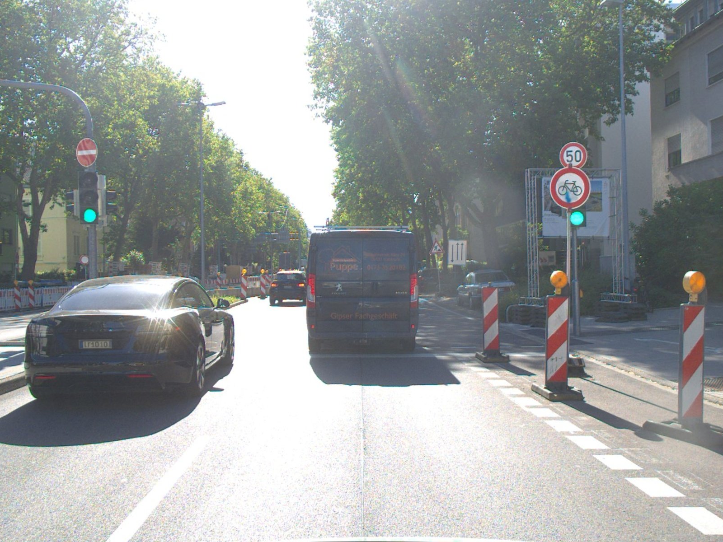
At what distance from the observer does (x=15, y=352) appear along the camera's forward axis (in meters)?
12.0

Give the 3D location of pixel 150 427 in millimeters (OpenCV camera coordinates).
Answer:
(-2050, 1447, 7116)

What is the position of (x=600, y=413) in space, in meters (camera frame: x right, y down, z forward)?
(2.54, 1.45, 7.76)

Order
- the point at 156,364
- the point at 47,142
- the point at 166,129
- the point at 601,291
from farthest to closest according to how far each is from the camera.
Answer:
1. the point at 166,129
2. the point at 47,142
3. the point at 601,291
4. the point at 156,364

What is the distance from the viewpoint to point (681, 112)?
35.8m

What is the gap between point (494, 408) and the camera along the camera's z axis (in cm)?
798

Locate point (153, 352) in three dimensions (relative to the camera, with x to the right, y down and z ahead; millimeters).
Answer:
(-2138, 797, 7521)

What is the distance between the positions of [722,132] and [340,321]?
86.9 ft

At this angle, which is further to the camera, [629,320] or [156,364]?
[629,320]

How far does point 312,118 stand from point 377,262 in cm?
2588

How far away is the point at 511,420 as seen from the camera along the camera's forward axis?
7385 millimetres

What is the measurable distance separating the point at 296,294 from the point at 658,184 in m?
20.6

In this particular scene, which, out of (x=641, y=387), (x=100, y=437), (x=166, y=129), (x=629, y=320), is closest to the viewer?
(x=100, y=437)

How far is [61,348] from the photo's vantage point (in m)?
7.57

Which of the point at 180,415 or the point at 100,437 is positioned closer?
the point at 100,437

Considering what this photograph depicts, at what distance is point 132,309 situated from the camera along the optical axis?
24.9 feet

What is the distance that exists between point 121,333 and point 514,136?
89.4ft

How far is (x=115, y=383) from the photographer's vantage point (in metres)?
7.18

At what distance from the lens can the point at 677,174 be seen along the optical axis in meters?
34.0

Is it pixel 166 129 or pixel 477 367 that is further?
pixel 166 129

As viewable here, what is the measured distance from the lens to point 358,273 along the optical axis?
12.6m

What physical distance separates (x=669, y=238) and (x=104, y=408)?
22.7 metres

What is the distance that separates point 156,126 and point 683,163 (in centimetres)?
3998
